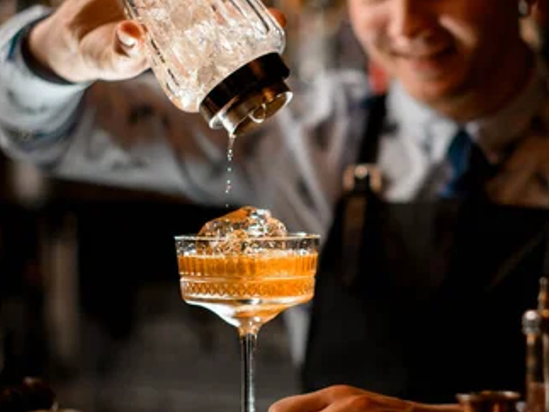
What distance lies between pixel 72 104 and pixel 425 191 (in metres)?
0.64

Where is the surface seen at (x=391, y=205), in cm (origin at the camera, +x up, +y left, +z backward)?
(0, -20, -206)

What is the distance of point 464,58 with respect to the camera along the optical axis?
1883 mm

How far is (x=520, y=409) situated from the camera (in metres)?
1.01

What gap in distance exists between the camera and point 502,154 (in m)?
2.10

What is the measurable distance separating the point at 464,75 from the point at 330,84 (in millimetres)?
449

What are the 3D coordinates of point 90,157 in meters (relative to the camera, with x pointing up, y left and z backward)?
(0.09, 0.33, -2.20)

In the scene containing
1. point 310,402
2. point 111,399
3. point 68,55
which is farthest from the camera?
point 111,399

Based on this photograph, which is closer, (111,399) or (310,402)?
(310,402)

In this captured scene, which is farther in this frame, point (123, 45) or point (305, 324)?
point (305, 324)

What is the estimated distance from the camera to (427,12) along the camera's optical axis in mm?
1850

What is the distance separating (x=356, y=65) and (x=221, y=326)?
0.81 m

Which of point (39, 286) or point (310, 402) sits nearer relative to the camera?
point (310, 402)

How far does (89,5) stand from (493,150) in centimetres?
82

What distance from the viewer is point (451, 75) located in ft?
6.22

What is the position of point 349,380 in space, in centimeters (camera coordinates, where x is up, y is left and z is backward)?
(-29, -13, -202)

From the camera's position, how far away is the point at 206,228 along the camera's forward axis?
1.23 meters

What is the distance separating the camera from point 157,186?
2.37 m

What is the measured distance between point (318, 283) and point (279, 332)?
95cm

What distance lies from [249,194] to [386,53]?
54cm

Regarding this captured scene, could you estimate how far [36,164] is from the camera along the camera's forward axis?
221 cm

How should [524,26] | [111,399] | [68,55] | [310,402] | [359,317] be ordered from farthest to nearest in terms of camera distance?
[111,399] → [524,26] → [359,317] → [68,55] → [310,402]

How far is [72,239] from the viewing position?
358 cm
